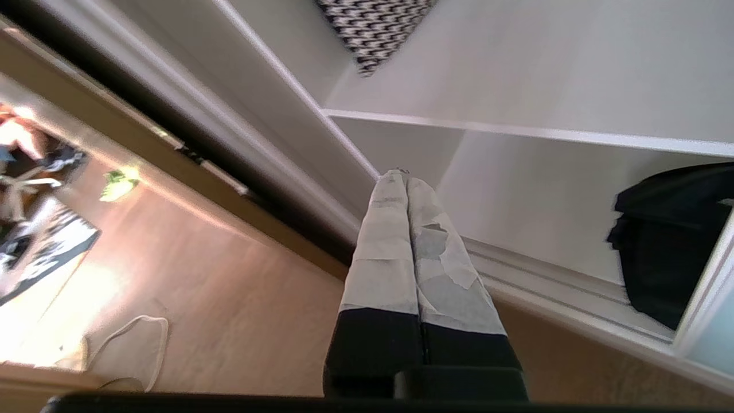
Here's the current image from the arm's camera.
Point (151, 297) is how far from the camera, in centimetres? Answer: 165.1 centimetres.
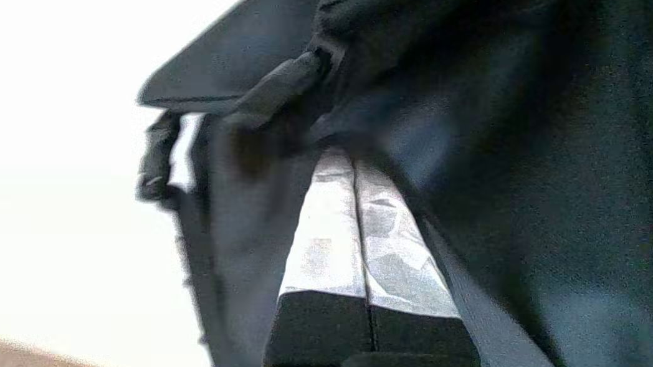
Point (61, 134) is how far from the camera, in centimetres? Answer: 35.0 centimetres.
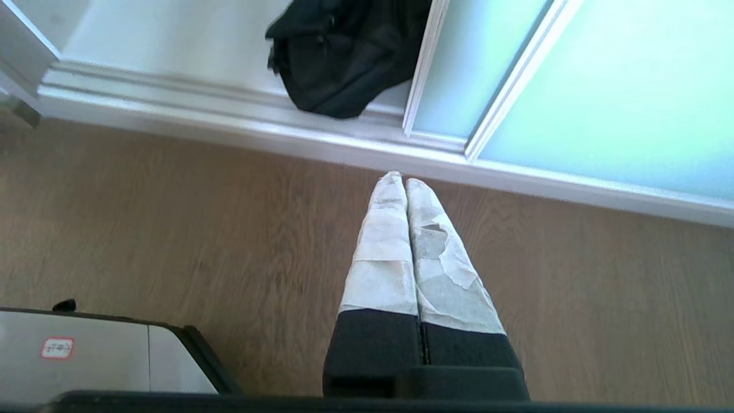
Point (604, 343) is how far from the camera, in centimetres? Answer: 73.6 centimetres.
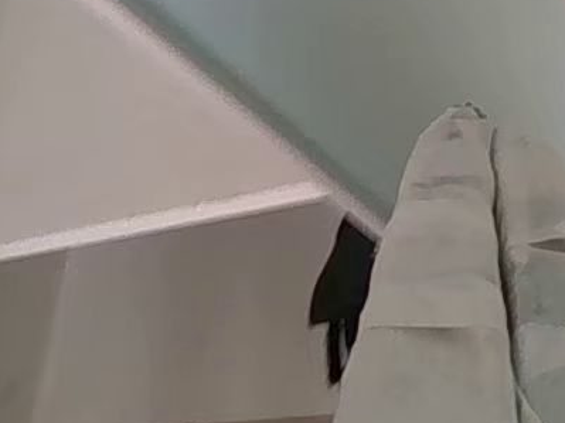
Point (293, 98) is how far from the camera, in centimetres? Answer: 29.8 centimetres.
